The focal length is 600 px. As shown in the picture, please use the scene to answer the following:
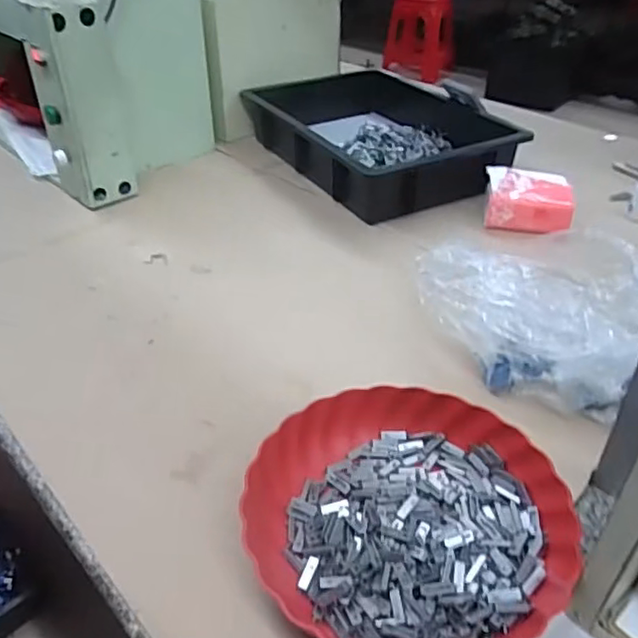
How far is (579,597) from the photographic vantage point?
16.93 inches

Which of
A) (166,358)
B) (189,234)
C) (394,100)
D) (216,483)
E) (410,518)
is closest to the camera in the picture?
(410,518)

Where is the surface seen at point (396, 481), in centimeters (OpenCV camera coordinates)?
(6.7, 14.0, 51.9)

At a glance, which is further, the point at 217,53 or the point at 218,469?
the point at 217,53

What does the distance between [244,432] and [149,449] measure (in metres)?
0.090

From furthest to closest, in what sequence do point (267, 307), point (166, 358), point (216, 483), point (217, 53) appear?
point (217, 53) → point (267, 307) → point (166, 358) → point (216, 483)

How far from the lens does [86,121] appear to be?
2.875ft

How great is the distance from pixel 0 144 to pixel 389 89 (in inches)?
29.41

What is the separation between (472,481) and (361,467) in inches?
3.78

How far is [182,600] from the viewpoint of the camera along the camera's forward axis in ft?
1.503

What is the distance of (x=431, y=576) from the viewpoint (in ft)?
1.425

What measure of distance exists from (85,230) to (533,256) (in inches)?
25.28

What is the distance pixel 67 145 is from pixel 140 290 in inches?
12.17

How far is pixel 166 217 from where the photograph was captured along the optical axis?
930 mm

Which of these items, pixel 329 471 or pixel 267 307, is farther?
pixel 267 307

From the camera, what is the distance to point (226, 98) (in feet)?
3.716

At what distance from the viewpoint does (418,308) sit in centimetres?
71.8

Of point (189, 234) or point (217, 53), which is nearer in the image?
point (189, 234)

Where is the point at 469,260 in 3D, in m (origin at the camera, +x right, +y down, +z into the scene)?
(0.164, -0.064, 0.663)

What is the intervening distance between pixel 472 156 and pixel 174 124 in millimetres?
523

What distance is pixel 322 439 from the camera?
548 millimetres

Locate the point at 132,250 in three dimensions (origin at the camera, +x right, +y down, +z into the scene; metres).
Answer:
(-0.264, -0.097, 0.855)

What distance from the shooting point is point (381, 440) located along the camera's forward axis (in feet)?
1.828
